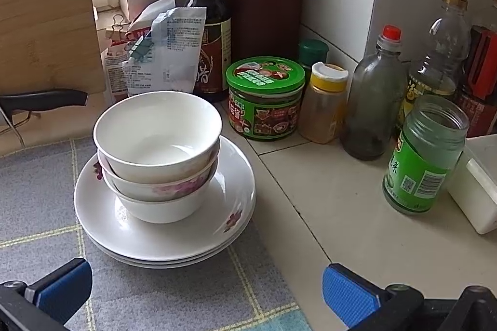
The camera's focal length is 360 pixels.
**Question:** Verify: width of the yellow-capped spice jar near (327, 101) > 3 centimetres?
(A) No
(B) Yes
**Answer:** B

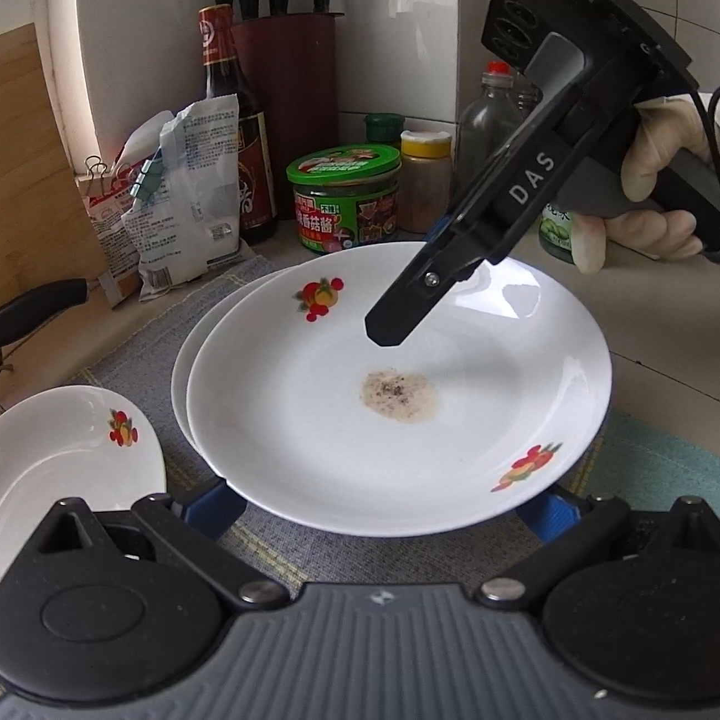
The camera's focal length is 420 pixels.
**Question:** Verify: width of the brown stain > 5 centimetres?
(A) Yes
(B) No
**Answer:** B

